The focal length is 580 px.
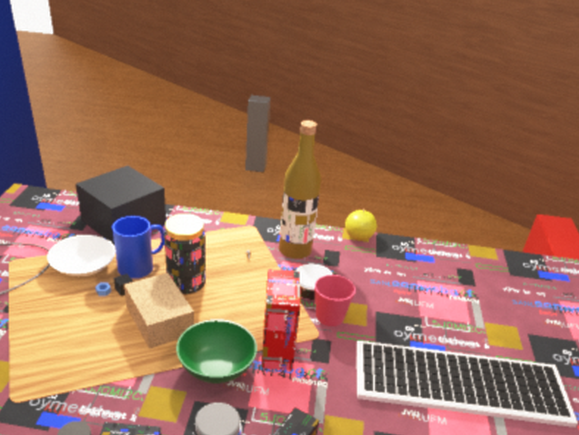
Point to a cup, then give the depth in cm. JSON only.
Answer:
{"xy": [331, 307], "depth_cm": 106.9}

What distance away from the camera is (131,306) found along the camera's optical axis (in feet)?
3.46

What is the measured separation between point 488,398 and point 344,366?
0.24 metres

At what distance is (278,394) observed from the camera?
94.8 centimetres

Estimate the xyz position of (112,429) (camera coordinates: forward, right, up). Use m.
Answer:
(0.827, -0.266, -0.318)

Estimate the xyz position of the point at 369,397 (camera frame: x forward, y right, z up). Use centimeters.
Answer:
(95.0, 13.3, -30.2)

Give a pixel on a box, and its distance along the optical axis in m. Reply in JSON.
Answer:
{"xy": [159, 309], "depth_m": 1.016}

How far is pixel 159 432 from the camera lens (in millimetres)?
834

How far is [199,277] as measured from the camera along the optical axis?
3.710 feet

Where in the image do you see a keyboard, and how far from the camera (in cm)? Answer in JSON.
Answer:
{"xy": [462, 384], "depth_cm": 98.7}

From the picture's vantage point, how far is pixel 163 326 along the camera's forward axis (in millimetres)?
999

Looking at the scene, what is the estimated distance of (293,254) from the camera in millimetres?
1277

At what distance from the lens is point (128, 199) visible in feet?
4.09

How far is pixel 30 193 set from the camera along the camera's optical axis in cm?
142.6
